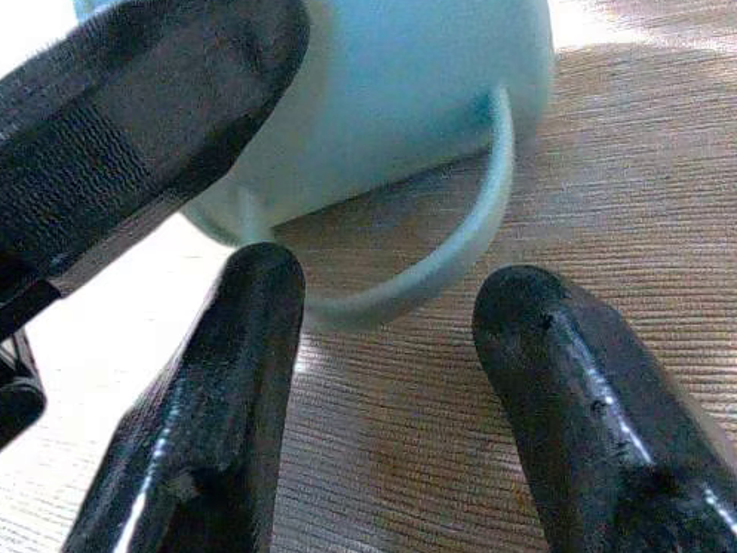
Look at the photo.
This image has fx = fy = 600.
Which is the far one, point (536, 208) or point (211, 104)? -> point (536, 208)
Looking at this photo, what's the depth of point (593, 86)? -> around 0.139 m
Please tell me the depth of point (65, 125) as seen from the camera. -> around 0.066 m
Distance of point (682, 349) from the lens? -> around 0.089 m
camera to point (113, 315) distance pls -> around 0.163 m
Tell me the distance from the viewpoint to point (504, 432). -> around 0.094 m
How far do you reckon point (504, 432) is from point (65, 125)? -> around 0.074 m
